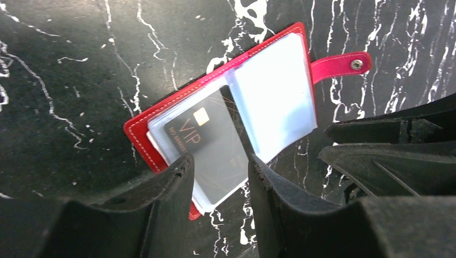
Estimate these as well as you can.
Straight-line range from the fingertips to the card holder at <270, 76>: 8.0 cm.
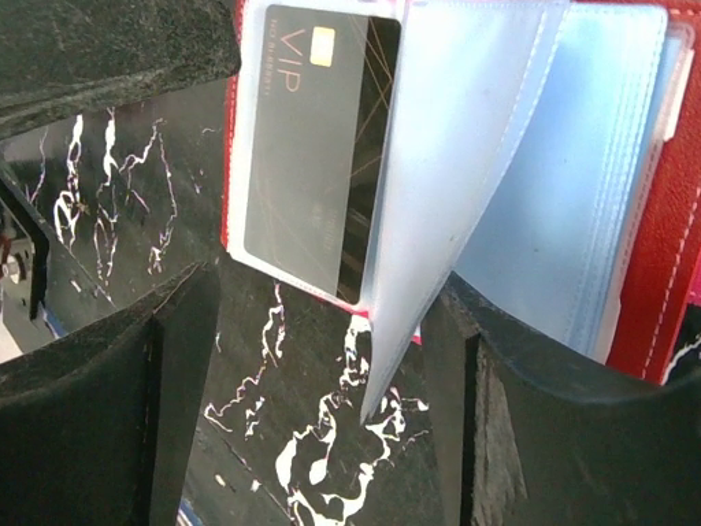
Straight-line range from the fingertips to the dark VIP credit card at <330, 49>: 7.0 cm.
